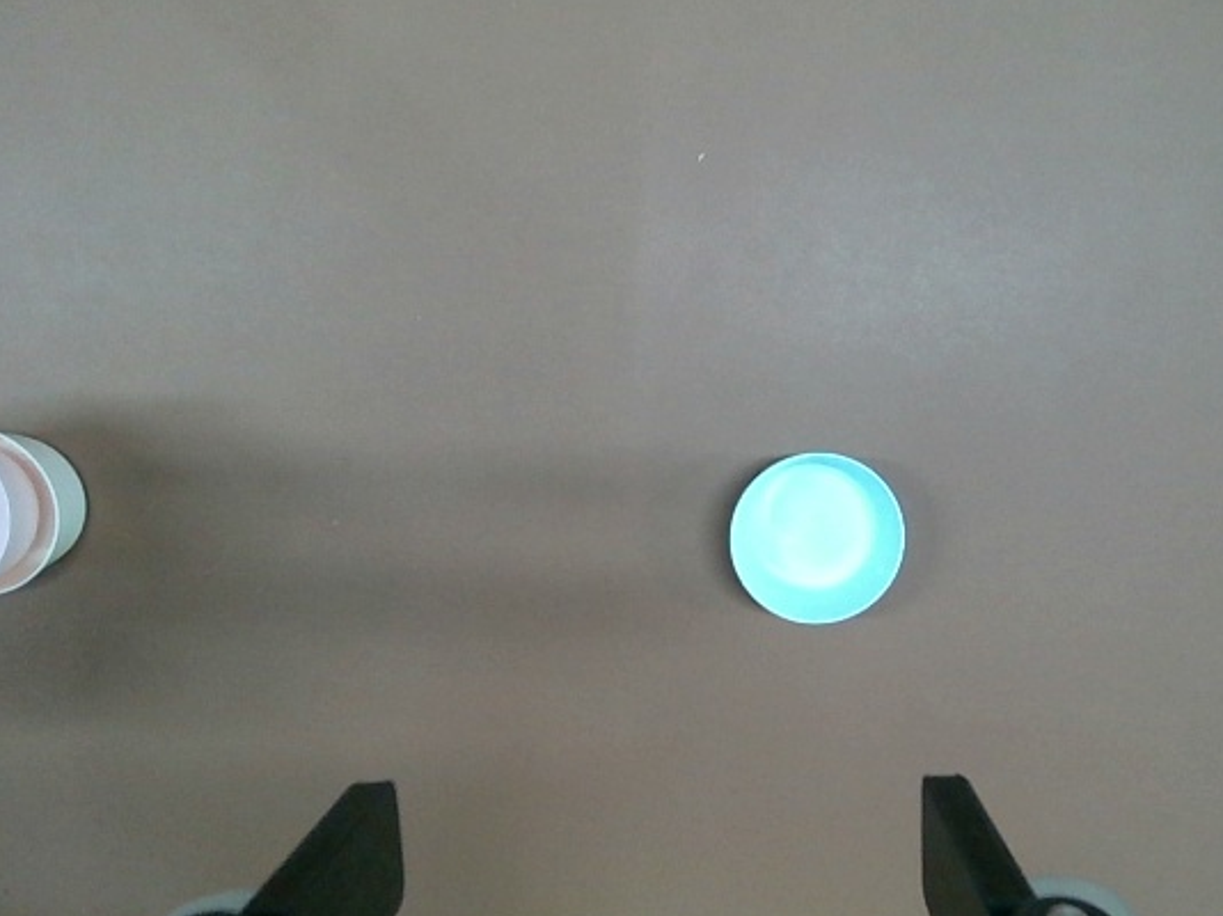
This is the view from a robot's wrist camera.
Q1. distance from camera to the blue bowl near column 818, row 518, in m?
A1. About 0.64 meters.

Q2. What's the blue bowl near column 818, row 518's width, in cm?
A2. About 12 centimeters.

